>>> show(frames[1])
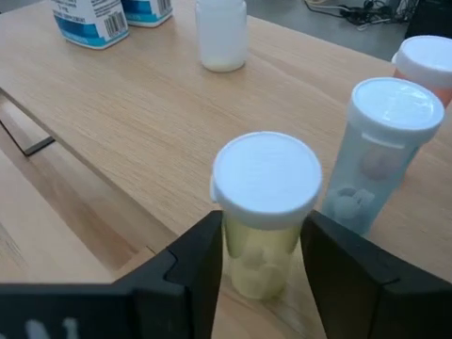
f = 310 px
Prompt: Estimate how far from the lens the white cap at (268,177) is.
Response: 8.6 cm.

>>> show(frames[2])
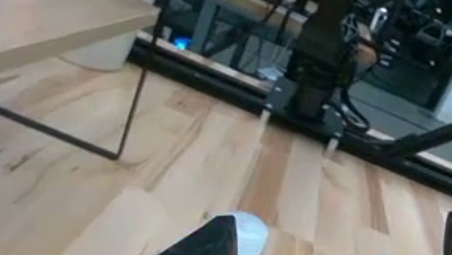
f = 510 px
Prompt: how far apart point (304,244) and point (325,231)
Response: 4.4 cm.

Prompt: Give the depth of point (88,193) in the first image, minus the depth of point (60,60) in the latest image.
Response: -33.8 cm.

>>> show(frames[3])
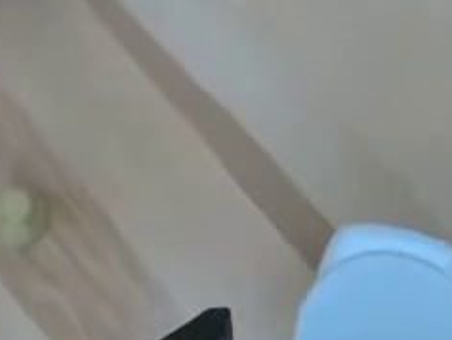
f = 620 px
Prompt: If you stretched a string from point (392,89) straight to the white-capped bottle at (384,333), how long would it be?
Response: 10.9 cm.

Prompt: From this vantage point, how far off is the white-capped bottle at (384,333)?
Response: 12.4 cm.

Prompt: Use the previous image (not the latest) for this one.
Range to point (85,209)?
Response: 40.5 cm.

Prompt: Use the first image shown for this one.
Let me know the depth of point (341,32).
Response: 213.0 cm.

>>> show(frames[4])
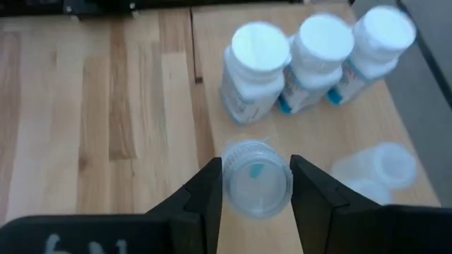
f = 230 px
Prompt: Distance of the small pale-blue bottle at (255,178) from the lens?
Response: 9.9 cm.

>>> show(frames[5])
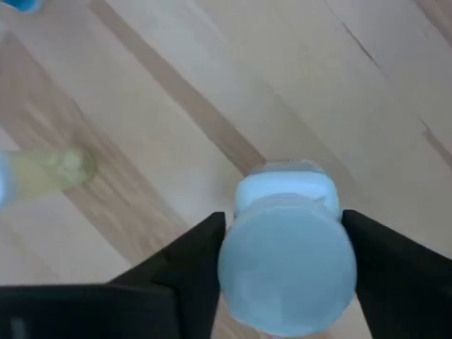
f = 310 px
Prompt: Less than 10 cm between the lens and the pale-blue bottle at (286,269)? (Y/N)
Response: Y.

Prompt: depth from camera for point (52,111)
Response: 18.7 cm.

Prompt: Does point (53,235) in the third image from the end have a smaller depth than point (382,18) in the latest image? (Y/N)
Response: N.

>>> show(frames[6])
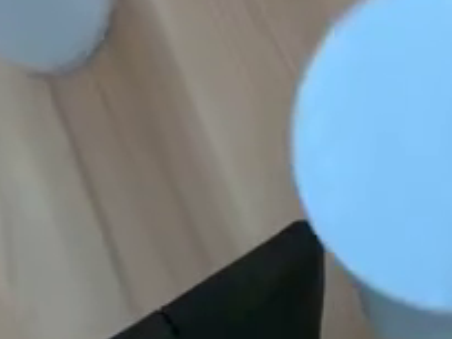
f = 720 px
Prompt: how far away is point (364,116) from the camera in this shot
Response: 7.8 cm.

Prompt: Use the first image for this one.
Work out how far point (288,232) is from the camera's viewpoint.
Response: 8.8 cm.

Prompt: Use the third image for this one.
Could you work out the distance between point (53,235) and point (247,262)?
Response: 7.2 cm.

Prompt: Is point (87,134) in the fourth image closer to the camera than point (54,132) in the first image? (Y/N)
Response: N.

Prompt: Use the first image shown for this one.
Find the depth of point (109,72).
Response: 21.9 cm.

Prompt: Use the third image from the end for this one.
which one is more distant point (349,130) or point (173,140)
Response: Point (173,140).

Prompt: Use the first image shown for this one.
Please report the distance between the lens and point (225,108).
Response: 19.0 cm.

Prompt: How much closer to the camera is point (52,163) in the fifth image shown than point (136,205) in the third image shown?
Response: 6.7 cm.

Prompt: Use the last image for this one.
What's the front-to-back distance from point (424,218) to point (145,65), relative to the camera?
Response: 11.9 cm.

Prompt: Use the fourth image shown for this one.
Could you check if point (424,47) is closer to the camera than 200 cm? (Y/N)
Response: Y.

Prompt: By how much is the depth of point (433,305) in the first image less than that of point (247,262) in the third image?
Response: 17.2 cm.

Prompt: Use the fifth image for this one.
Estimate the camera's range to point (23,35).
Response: 18.4 cm.

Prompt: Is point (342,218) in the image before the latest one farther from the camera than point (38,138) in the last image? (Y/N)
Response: N.

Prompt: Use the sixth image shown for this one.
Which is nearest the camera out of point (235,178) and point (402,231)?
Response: Point (402,231).

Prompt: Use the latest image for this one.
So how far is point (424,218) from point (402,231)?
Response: 0.3 cm.

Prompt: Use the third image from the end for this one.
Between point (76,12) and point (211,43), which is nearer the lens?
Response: Point (211,43).

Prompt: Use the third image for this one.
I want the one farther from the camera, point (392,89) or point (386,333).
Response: Point (392,89).

